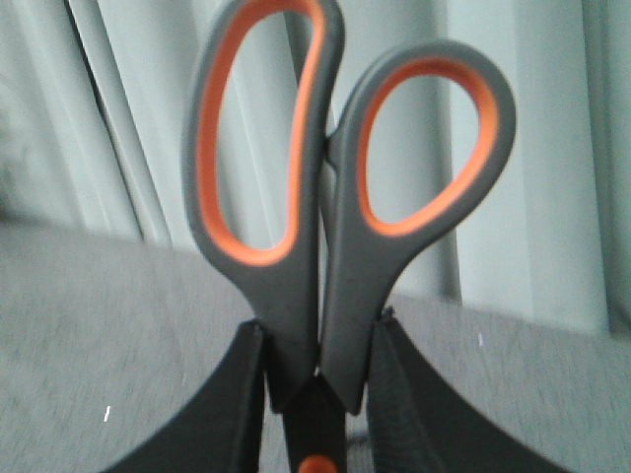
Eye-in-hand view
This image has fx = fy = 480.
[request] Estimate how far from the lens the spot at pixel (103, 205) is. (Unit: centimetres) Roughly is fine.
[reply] roughly 76 cm
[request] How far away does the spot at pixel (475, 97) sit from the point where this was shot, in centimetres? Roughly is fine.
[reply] roughly 12 cm
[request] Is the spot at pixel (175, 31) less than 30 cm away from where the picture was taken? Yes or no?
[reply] no
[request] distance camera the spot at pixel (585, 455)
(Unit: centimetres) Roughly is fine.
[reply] roughly 32 cm
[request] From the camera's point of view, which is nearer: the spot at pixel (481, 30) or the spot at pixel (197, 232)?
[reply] the spot at pixel (197, 232)
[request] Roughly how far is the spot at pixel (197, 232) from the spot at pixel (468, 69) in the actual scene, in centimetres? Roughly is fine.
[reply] roughly 7 cm
